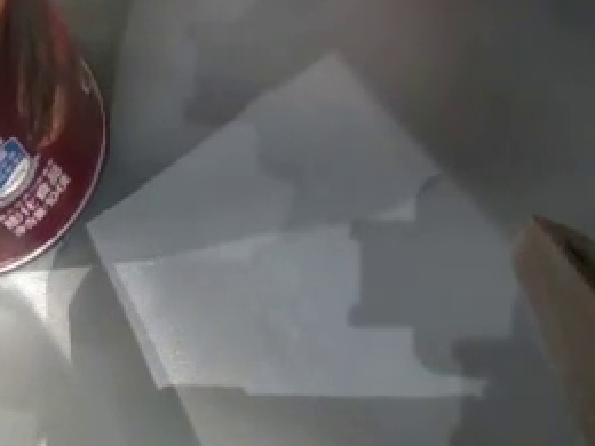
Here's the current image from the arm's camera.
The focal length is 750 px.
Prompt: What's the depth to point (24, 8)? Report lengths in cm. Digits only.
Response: 12.5

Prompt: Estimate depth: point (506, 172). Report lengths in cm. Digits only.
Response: 19.2

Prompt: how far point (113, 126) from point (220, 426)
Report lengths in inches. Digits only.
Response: 3.1

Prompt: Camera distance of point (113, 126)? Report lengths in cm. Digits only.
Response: 18.8

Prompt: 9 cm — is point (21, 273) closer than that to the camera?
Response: No.

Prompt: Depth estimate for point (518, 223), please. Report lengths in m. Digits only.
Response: 0.189

